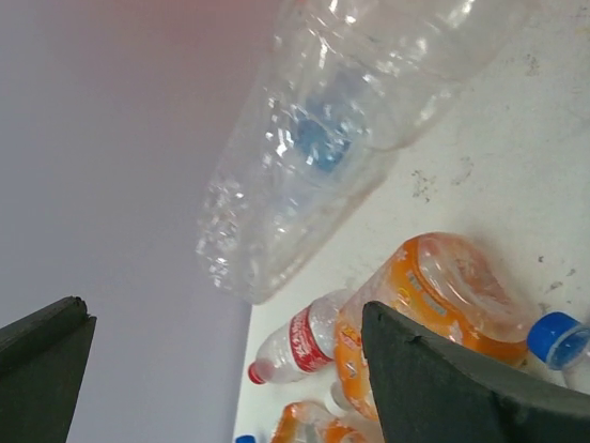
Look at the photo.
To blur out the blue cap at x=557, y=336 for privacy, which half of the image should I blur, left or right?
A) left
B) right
B)

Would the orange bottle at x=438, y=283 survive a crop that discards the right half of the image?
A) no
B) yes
A)

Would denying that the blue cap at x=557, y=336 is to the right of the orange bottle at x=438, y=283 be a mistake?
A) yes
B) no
A)

